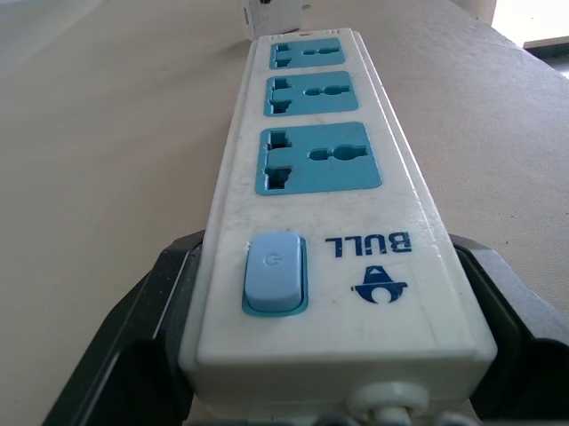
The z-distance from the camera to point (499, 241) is 116 mm.
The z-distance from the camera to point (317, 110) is 118 mm.
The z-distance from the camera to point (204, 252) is 78 mm.
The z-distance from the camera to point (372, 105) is 116 mm.
